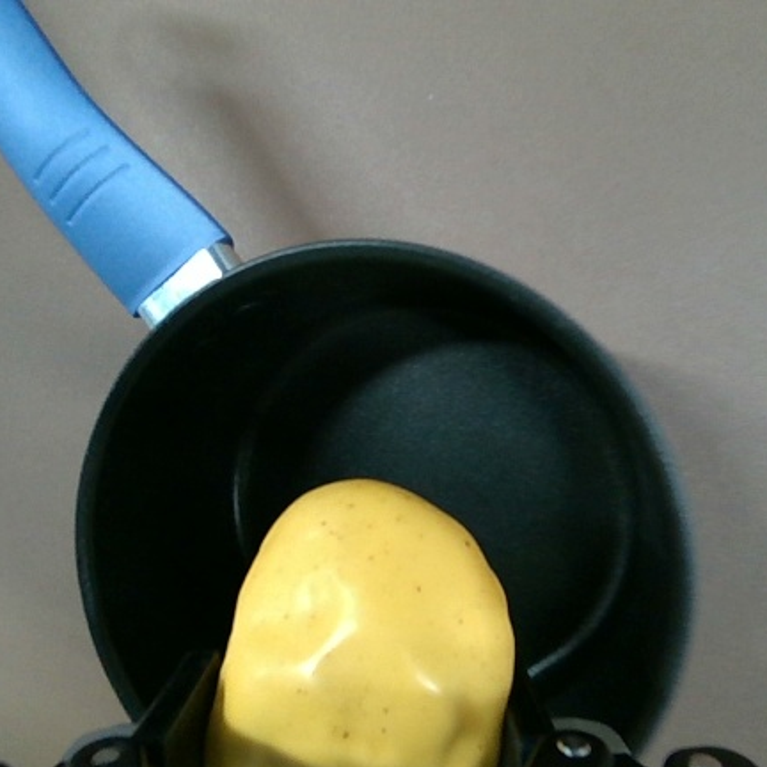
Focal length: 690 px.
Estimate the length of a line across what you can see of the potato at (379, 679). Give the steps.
True size ≈ 5.6 cm
Endpoints: (228, 652), (505, 702)
Size in the image = √((505 - 228)² + (702 - 652)²) = 281 px
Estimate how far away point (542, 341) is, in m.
0.234
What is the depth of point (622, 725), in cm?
17.0
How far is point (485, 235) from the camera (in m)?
0.243
